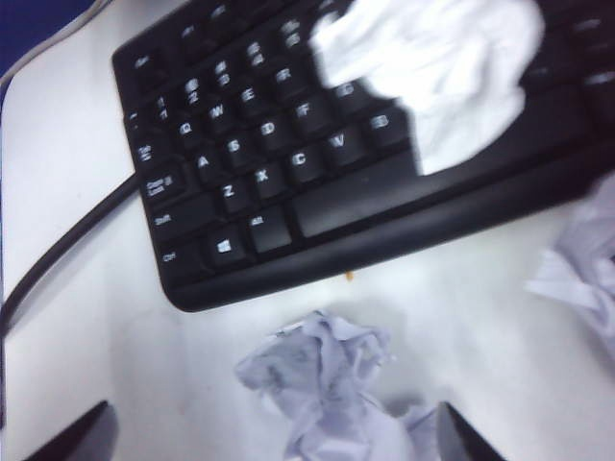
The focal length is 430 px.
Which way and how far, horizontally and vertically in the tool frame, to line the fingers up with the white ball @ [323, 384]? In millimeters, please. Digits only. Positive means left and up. -12, -58
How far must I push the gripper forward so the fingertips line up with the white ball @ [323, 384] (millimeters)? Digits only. 58
